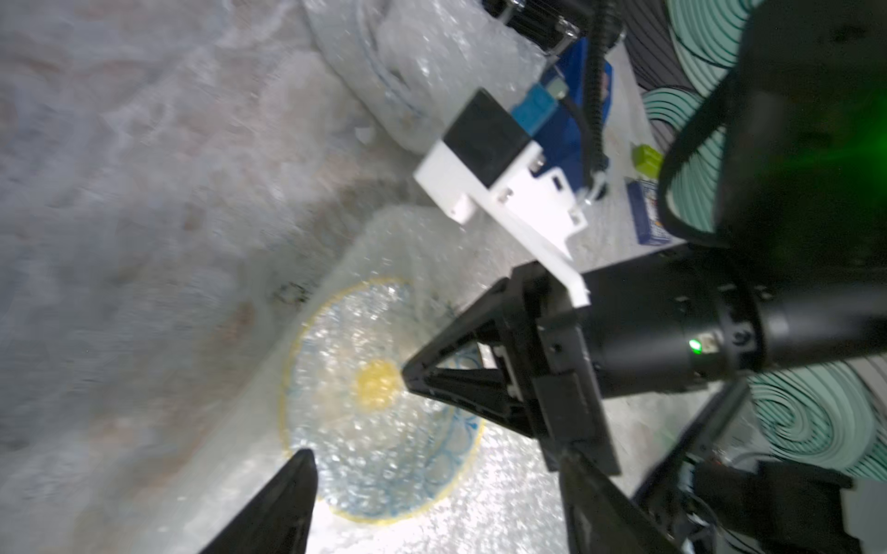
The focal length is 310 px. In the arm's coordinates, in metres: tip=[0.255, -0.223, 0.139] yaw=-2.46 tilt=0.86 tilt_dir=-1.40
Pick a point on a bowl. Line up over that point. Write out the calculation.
Bowl: pixel (364, 422)
Going straight down, the gripper lands at: (357, 416)
Offset right in the picture ≈ 0.004 m
Offset up in the picture ≈ -0.003 m
Picture right, in the arm's axes = (cos(yaw), sin(yaw)) = (cos(-2.46), sin(-2.46)) = (-0.777, -0.630)
Picture up, in the arm's axes = (-sin(yaw), cos(yaw)) = (0.630, -0.777)
Move = offset right * picture right + offset up * picture up = 0.004 * (-0.777, -0.630) + (-0.003) * (0.630, -0.777) = (-0.005, 0.000) m
New position = tip + move = (0.255, -0.223) + (-0.005, 0.000) = (0.250, -0.223) m
Length of the move = sqrt((-0.005)^2 + 0.000^2) = 0.005 m
Lined up already (within 0.02 m)? 0.005 < 0.02, so yes
